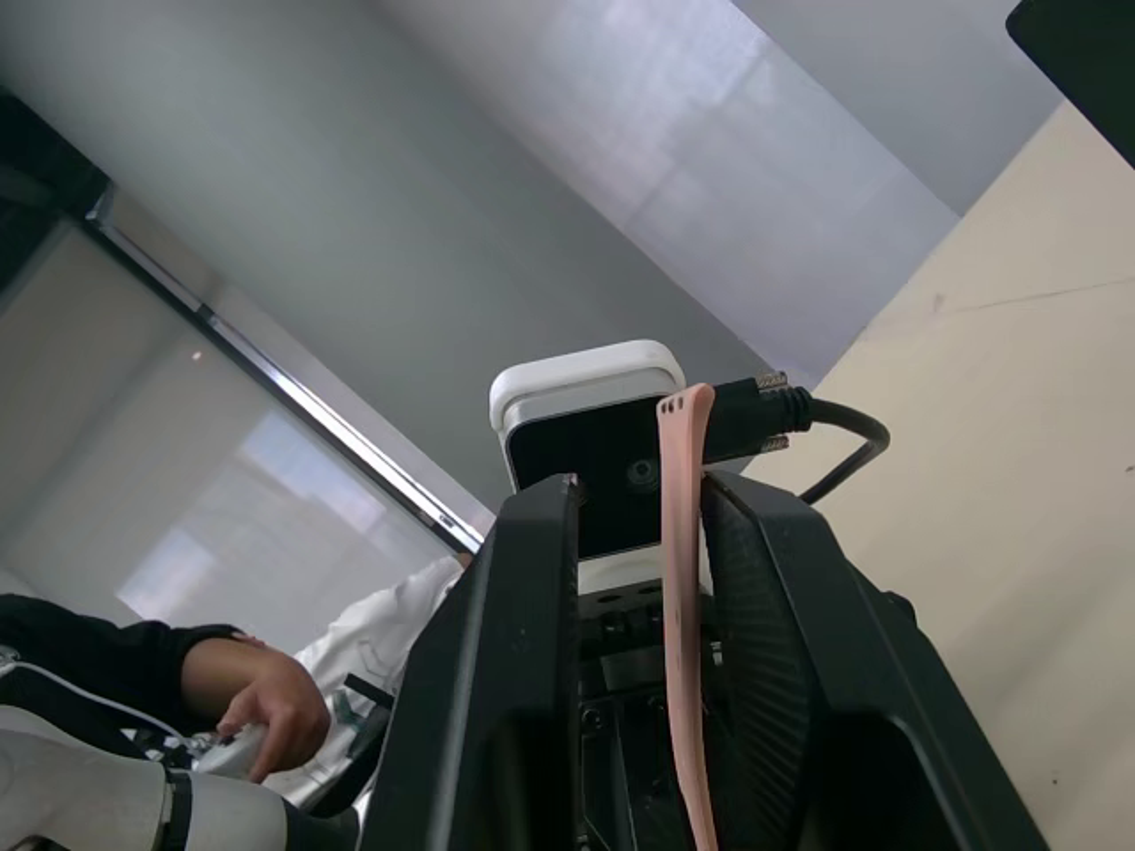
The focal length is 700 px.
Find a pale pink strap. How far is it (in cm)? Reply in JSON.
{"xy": [683, 412], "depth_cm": 10.2}
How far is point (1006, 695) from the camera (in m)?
0.244
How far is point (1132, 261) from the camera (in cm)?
38.0
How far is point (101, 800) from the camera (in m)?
0.252
